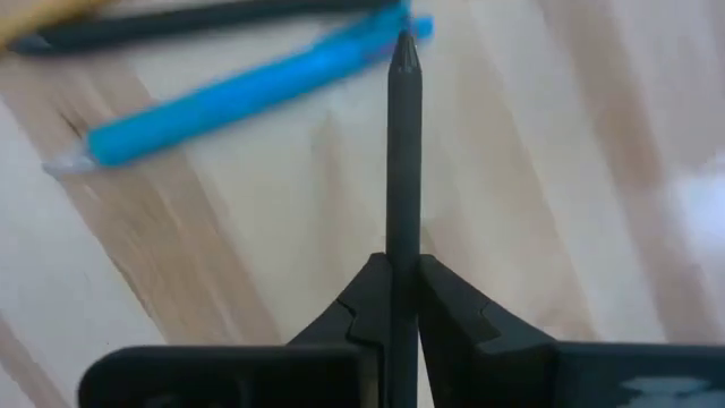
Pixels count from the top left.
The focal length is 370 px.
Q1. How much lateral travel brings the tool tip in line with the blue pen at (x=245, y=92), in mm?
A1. For the blue pen at (x=245, y=92): 53 mm left.

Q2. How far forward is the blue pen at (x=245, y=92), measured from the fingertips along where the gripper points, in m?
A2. Roughly 0.041 m ahead of the tips.

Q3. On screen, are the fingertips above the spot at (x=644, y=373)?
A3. Yes.

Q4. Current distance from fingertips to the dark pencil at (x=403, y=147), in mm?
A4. I'd put it at 36 mm.

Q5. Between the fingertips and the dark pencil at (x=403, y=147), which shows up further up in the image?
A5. In the image, the dark pencil at (x=403, y=147) appears further up.

